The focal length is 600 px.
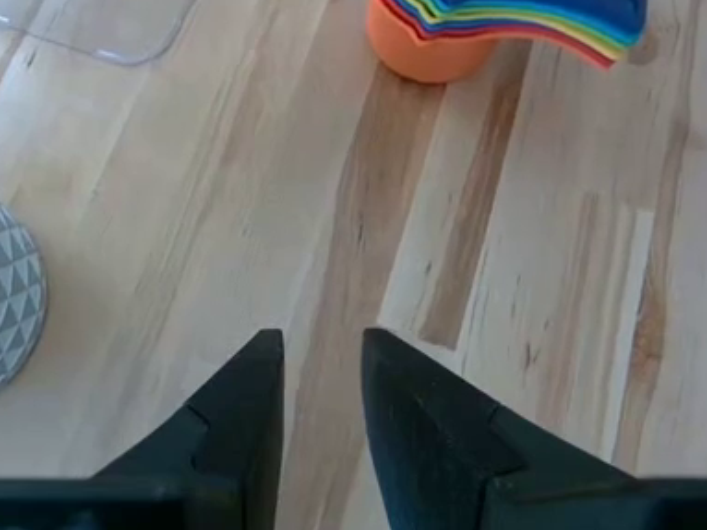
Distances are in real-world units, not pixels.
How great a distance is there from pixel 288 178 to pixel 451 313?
4.71 inches

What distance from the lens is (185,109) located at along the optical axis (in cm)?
35.6

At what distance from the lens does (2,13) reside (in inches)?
14.28

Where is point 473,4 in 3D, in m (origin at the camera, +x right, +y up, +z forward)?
(0.060, 0.133, 0.312)

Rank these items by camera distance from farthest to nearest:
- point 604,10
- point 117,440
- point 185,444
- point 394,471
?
point 604,10 → point 117,440 → point 394,471 → point 185,444

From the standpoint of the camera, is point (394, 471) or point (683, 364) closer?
point (394, 471)

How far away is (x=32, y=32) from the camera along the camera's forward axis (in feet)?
1.186

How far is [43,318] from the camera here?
0.306m

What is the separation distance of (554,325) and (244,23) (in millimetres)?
262

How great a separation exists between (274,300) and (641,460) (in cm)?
20.4

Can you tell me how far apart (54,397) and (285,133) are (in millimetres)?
199

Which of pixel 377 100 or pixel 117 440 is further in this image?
pixel 377 100

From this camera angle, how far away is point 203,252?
1.090ft

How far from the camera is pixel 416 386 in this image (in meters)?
0.083

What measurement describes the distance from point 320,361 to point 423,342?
0.056 m

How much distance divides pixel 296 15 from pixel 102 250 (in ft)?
0.637

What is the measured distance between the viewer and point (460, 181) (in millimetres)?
359

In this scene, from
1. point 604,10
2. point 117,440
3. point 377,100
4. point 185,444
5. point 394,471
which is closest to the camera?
point 185,444

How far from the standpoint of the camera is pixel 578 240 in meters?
0.355

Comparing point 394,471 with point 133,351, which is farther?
point 133,351

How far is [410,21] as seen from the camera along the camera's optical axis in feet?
1.042

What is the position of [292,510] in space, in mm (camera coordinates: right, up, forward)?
(-31, -123, 299)

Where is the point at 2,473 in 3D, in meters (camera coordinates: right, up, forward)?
(-0.181, -0.108, 0.288)
